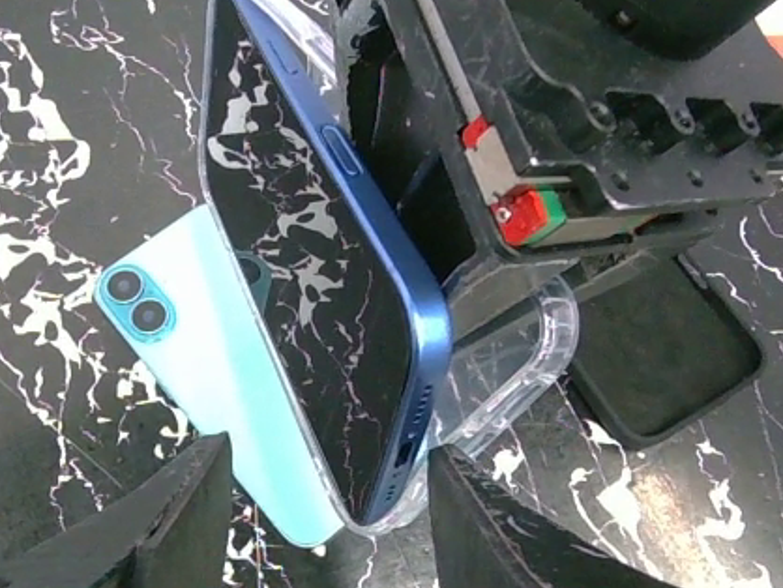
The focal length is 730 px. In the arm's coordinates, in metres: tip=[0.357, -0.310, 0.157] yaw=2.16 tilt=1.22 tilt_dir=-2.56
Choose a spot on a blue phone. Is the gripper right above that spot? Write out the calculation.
Blue phone: at (354, 315)
Spot straight below the gripper: (332, 475)
Error right in the picture ≈ 0.003 m
Error up in the picture ≈ 0.024 m
Picture right, in the arm's axes = (cos(yaw), sin(yaw)) = (cos(2.16), sin(2.16)) = (-0.556, 0.831)
Picture up, in the arm's axes = (-sin(yaw), cos(yaw)) = (-0.831, -0.556)
Move = error right · picture right + error up · picture up = 0.003 · (-0.556, 0.831) + 0.024 · (-0.831, -0.556) = (-0.022, -0.011) m
Goal = tip + move = (0.357, -0.310) + (-0.022, -0.011) = (0.335, -0.321) m
Length of the move = √((-0.022)² + (-0.011)²) = 0.025 m
Lined up (within 0.02 m)? 0.025 ≥ 0.02, so no
